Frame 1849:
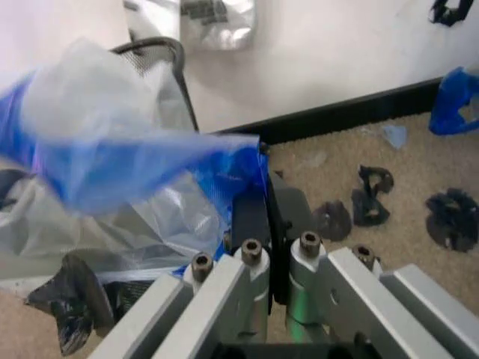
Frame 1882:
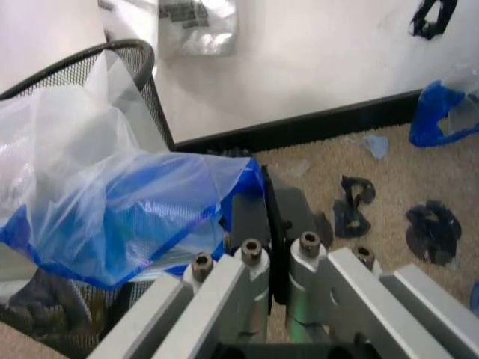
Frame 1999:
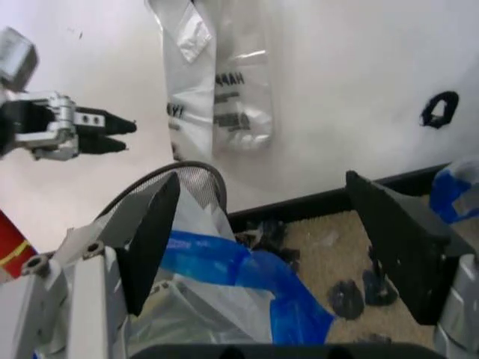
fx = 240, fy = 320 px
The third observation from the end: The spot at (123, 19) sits 20.0 inches from the camera.
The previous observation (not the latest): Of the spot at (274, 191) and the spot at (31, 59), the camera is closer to the spot at (274, 191).
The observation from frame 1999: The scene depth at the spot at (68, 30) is 20.8 inches.
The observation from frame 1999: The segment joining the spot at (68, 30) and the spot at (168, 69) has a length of 10.0 inches.
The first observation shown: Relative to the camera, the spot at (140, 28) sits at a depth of 14.7 inches.
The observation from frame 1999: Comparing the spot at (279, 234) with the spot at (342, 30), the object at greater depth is the spot at (279, 234).
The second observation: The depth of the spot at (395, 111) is 23.2 inches.
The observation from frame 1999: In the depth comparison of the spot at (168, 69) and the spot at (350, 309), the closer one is the spot at (168, 69).
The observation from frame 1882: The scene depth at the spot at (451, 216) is 18.6 inches.
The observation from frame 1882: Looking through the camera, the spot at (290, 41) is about 19.9 inches away.
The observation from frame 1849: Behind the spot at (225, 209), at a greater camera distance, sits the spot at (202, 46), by 12.4 inches.
